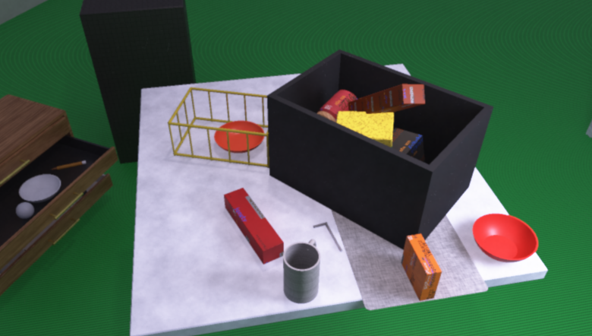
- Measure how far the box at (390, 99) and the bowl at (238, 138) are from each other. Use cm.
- 46.5 cm
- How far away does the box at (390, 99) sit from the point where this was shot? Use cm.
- 100.1 cm
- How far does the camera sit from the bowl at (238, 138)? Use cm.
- 132.8 cm
